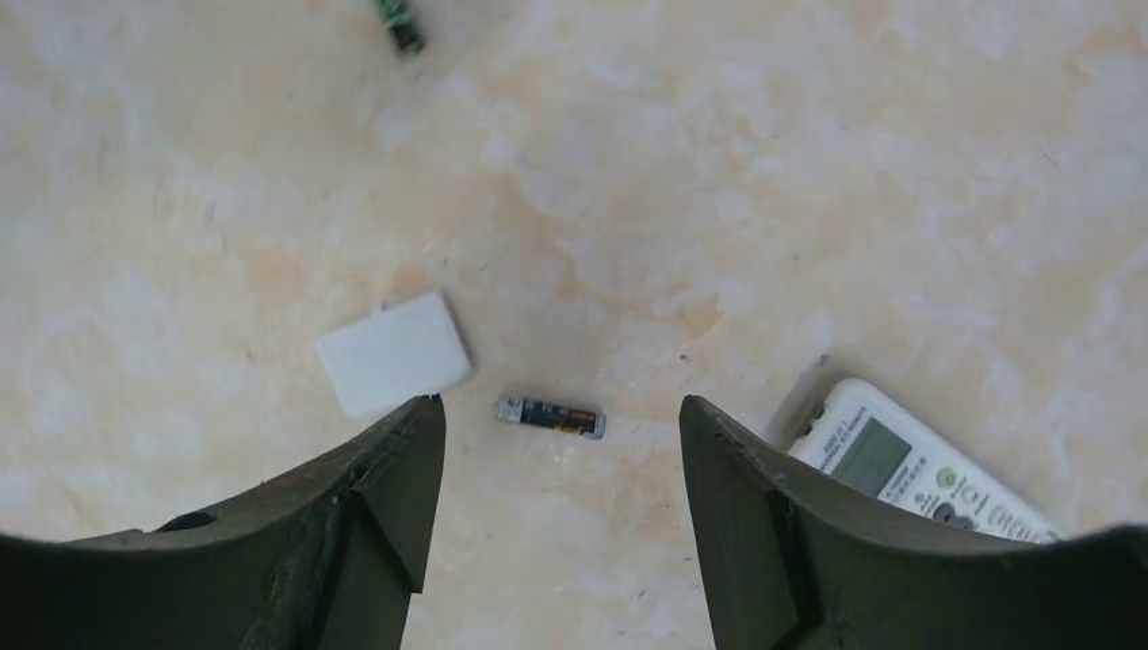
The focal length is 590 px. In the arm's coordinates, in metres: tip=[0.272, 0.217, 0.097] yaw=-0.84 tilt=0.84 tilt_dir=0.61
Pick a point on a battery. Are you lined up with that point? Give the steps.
Battery: at (548, 416)
Spot straight below the gripper: (536, 374)
Error right in the image ≈ 0.005 m
Error up in the image ≈ -0.015 m
Image right, in the arm's axes = (cos(yaw), sin(yaw)) = (cos(-0.84), sin(-0.84)) = (0.667, -0.745)
Image up, in the arm's axes = (-sin(yaw), cos(yaw)) = (0.745, 0.667)
Move = error right × image right + error up × image up = 0.005 × (0.667, -0.745) + (-0.015) × (0.745, 0.667) = (-0.008, -0.014) m
New position = tip + move = (0.272, 0.217) + (-0.008, -0.014) = (0.264, 0.203) m
Distance to move = √((-0.008)² + (-0.014)²) = 0.016 m
Lined up (within 0.02 m)? 0.016 < 0.02, so yes
